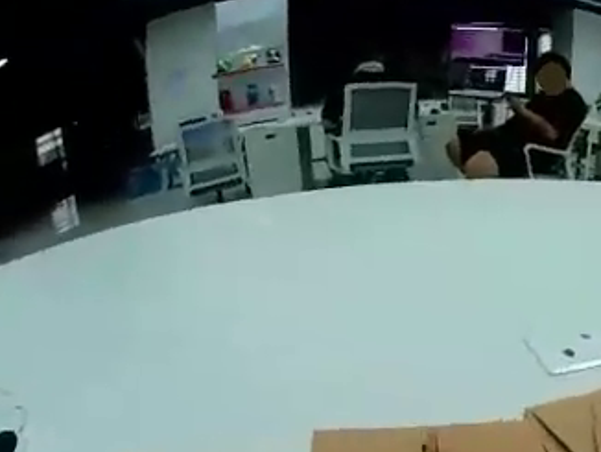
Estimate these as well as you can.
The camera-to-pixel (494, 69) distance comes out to 263 cm.
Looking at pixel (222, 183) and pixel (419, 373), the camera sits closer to pixel (419, 373).
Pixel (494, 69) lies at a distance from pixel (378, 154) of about 126 cm.
